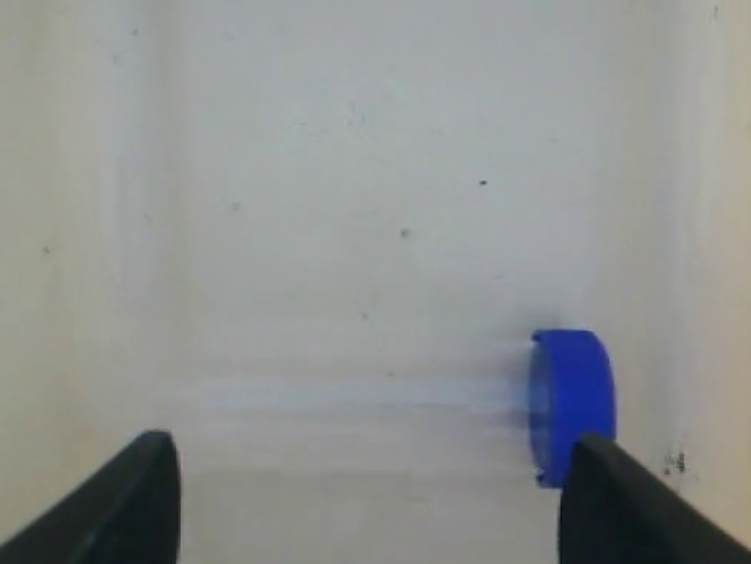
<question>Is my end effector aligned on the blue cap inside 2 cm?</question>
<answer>nope</answer>
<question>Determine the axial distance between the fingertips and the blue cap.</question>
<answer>approx. 4.6 cm</answer>
